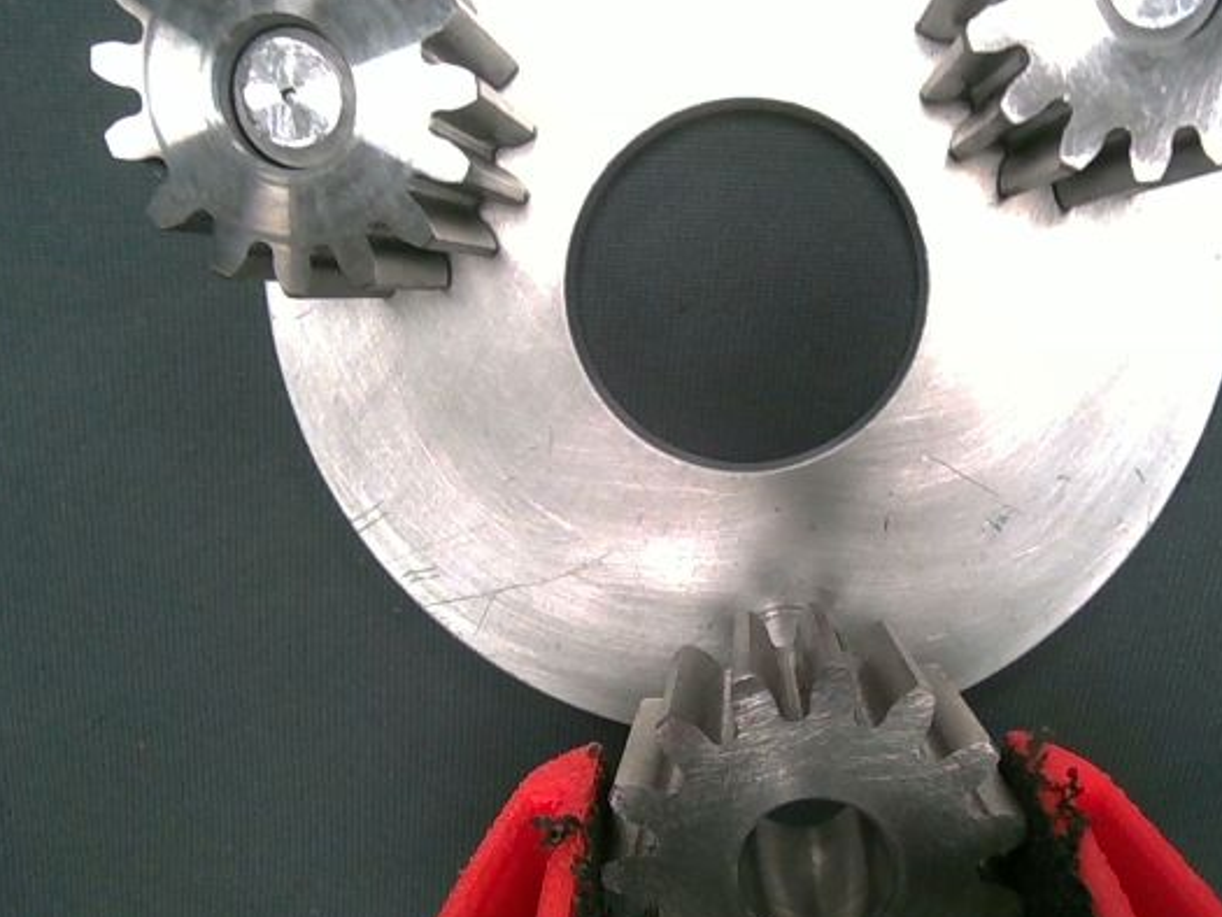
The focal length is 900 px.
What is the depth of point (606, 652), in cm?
13.9
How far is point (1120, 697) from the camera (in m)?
0.14
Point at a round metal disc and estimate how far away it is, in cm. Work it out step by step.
Location: (571, 550)
Edges: (543, 689), (932, 45)
Span in the image = √((932 − 543)² + (689 − 45)²) = 752 px
True span ≈ 10.8 cm
Depth = focal length × true span ÷ span in the image = 900 × 10.8 ÷ 752 = 12.9 cm
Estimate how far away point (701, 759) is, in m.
0.08
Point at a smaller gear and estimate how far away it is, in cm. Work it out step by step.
Location: (841, 887)
Edges: (620, 818), (1005, 849)
Span in the image = √((1005 − 620)² + (849 − 818)²) = 386 px
True span ≈ 3.7 cm
Depth = focal length × true span ÷ span in the image = 900 × 3.7 ÷ 386 = 8.6 cm
